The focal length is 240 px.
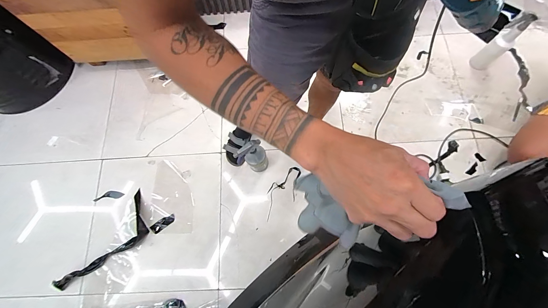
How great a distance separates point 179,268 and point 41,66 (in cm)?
122.0

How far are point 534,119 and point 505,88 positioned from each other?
405mm

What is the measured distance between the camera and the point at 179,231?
1.077 meters

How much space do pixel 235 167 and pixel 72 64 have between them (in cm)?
112.6

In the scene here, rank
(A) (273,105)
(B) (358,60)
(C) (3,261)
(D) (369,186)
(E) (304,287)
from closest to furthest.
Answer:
(D) (369,186) → (A) (273,105) → (E) (304,287) → (B) (358,60) → (C) (3,261)

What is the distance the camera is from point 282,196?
3.620ft

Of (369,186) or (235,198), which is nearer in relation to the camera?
(369,186)

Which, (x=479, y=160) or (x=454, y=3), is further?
(x=479, y=160)

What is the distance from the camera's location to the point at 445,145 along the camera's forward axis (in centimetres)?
114.0

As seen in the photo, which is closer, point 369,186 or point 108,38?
point 369,186

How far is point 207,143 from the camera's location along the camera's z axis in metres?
1.209

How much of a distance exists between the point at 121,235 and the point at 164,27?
118.0 cm

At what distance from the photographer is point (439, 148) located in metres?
1.128

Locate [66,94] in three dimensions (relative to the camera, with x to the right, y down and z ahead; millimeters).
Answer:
(-1163, -331, 1322)

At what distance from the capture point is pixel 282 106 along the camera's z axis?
23.1cm

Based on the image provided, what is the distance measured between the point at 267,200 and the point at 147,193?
0.591 meters

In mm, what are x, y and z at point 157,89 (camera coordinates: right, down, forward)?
(-651, -364, 1325)

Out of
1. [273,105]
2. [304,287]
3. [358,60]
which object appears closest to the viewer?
[273,105]

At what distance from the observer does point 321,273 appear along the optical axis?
373 mm

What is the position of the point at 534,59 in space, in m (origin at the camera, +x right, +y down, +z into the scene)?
(1.440, -0.521, 1.304)

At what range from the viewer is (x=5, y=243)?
1.282m

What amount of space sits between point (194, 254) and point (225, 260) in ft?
0.503

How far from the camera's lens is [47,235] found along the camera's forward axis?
4.758 ft
